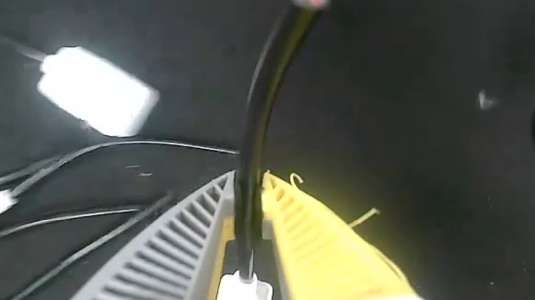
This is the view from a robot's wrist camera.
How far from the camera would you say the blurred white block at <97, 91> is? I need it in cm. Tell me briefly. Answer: The blurred white block at <97, 91> lies at roughly 23.1 centimetres from the camera.
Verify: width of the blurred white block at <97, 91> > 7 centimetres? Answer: nope
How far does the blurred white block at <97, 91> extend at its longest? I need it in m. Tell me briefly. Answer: At its longest, the blurred white block at <97, 91> measures roughly 0.066 metres.
